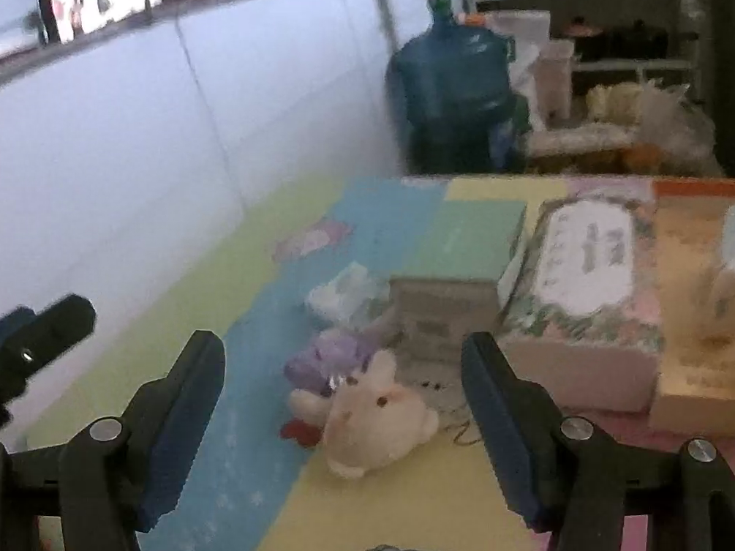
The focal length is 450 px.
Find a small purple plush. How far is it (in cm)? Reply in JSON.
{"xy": [333, 355], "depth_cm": 24.9}
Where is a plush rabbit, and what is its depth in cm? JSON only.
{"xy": [374, 421], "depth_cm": 20.3}
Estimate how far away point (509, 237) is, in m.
0.247
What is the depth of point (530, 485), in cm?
6.3
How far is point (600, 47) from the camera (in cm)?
159.0
